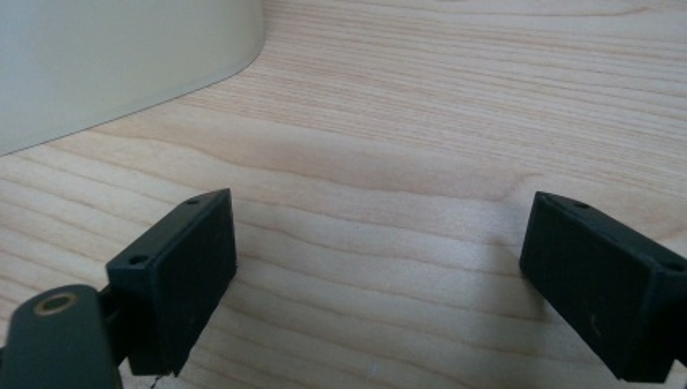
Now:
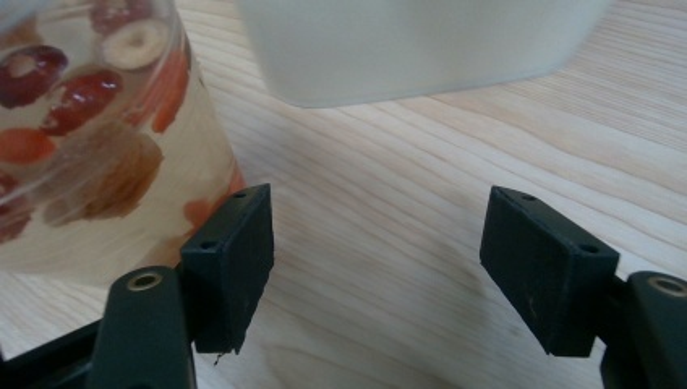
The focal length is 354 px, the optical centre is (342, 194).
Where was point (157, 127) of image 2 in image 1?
out of view
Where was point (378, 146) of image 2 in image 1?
[13, 207]
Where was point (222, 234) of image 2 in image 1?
on the gripper
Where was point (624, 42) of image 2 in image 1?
[317, 27]
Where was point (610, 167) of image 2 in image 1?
[281, 171]
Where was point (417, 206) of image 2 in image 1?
[48, 274]
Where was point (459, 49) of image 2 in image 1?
[72, 73]
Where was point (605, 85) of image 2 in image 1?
[291, 77]
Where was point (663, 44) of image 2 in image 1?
[354, 23]
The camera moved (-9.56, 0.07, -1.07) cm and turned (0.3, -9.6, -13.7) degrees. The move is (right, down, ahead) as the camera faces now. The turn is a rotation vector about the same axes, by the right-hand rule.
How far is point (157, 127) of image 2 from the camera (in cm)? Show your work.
In image 1: out of view, so can't triangulate
Depth: about 6.3 cm
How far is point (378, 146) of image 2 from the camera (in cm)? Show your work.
In image 1: (13, 207)
Lens distortion: small
With the camera's turn undone = (13, 207) rotated by (-0.3, 9.6, 13.7) degrees = (114, 145)
Shift in x = 114 - 378 = -264 px
Pixels from centre = 114 - 342 = -228 px
Depth = (focal length * move right - pixels from centre * move ahead) / shift = (354 * (-9.56) - (-228) * (-1.07)) / (-264) = (-3384.24 - 243.96) / (-264) = -3628.2 / (-264) = 13.7 cm
